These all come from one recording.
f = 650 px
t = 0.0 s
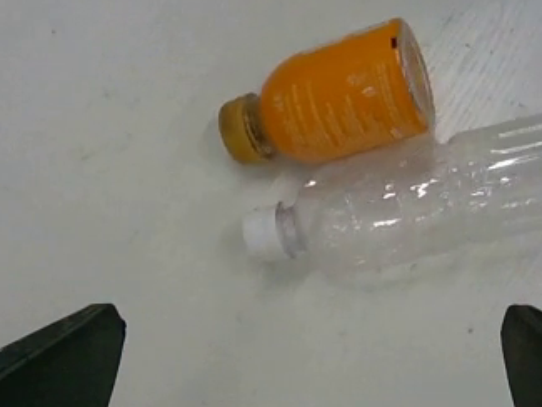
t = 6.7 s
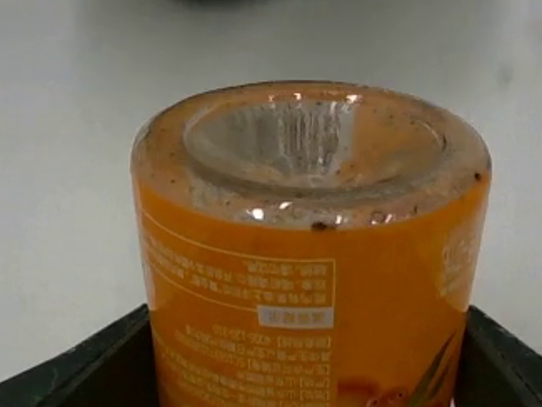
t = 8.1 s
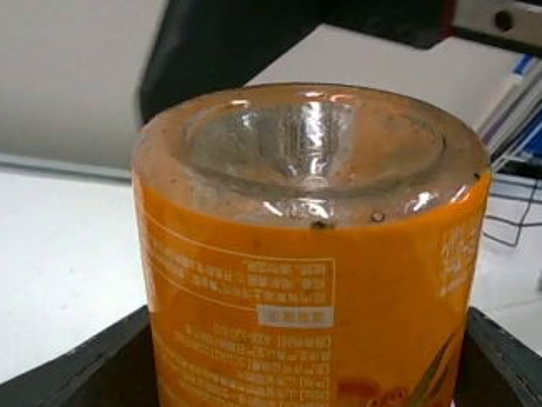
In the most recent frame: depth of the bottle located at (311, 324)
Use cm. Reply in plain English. I'd estimate 10.1 cm.
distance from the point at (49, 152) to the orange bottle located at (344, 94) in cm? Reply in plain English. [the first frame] Somewhere around 22.0 cm.
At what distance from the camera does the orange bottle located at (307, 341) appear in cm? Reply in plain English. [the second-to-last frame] Estimated at 10.0 cm.
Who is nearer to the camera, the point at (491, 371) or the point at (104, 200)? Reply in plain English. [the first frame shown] The point at (491, 371).
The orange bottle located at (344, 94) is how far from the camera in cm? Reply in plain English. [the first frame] 34.4 cm from the camera.
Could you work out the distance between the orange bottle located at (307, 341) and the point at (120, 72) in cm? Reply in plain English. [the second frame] Best guess: 37.0 cm.
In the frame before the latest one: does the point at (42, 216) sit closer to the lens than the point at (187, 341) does No
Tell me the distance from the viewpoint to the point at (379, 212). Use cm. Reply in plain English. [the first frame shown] Roughly 38.9 cm.
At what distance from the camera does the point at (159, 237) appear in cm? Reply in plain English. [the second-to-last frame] 10.5 cm.
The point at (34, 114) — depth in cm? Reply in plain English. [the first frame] The depth is 46.9 cm.
